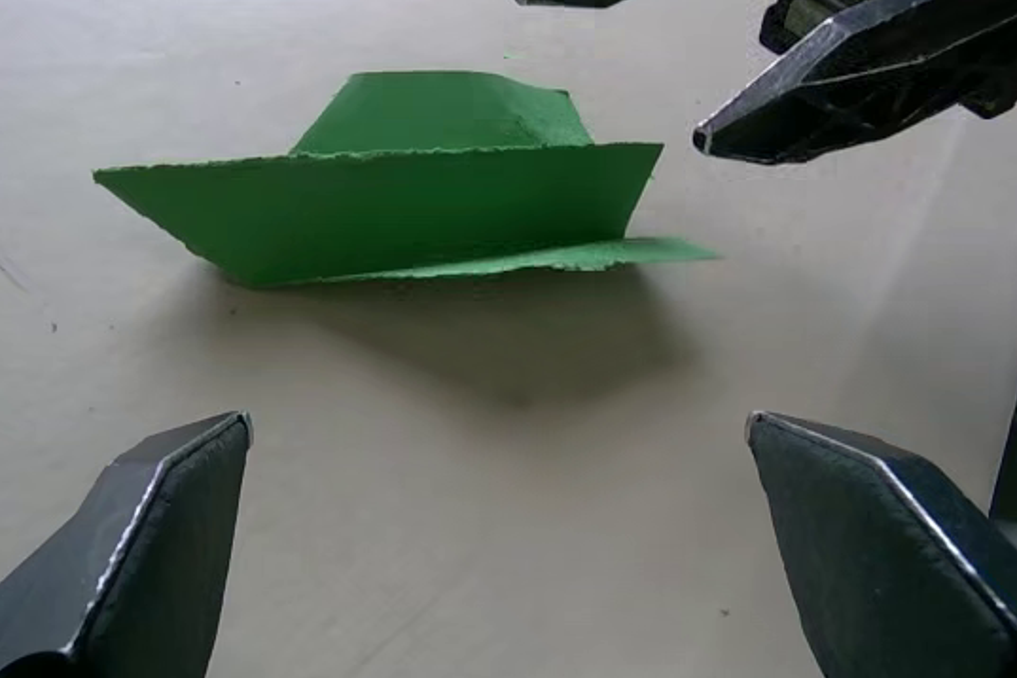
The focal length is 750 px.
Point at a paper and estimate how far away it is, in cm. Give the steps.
Location: (428, 175)
Edge pixels: (113, 192), (654, 161)
Apparent size = sqrt((654 - 113)**2 + (192 - 161)**2) = 542 px
True size ~ 12.5 cm
Distance from the camera = focal length * true size / apparent size = 750 * 12.5 / 542 = 17.3 cm
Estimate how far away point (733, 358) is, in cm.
19.4
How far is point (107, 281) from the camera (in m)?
0.163
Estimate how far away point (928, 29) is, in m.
0.150
